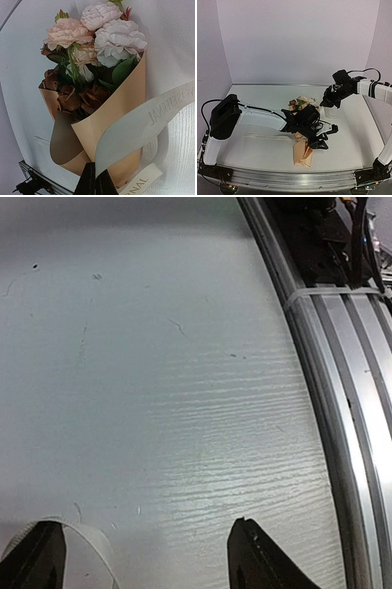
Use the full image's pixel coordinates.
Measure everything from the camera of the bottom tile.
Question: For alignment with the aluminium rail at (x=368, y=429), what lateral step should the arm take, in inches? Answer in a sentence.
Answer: With respect to the gripper tips, the lateral displacement of the aluminium rail at (x=368, y=429) is 5.5 inches to the right.

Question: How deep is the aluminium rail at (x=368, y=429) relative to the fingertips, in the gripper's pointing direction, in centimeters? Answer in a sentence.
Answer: The forward distance from the fingertips along the gripper's pointing direction to the aluminium rail at (x=368, y=429) is 8.6 centimeters.

